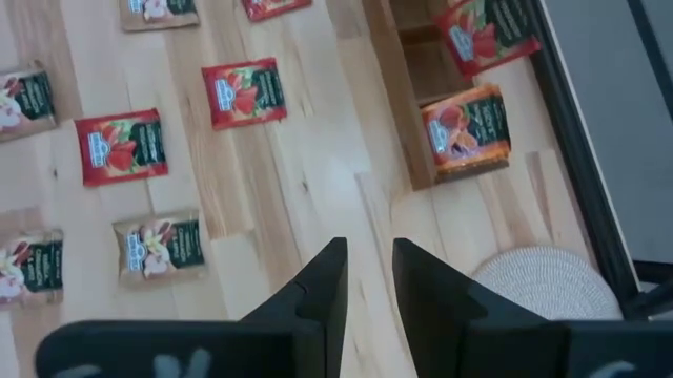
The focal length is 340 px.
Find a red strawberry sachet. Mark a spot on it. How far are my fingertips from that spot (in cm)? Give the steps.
Where the fingertips would meet: pixel (371, 249), depth ≈ 10.9 cm
Red strawberry sachet: pixel (120, 138), depth ≈ 32.2 cm
Ahead = object depth - fingertip depth = 32.2 - 10.9 = 21.3 cm
Right of the fingertips ≈ -21.8 cm
Down from the fingertips ≈ -6.9 cm
Total distance = √(ahead² + right² + down²) = √(21.3² + (-21.8)² + (-6.9)²) = 31.2 cm
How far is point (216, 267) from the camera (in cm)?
32.6
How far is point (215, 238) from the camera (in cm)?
32.9
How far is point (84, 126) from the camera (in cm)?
32.0
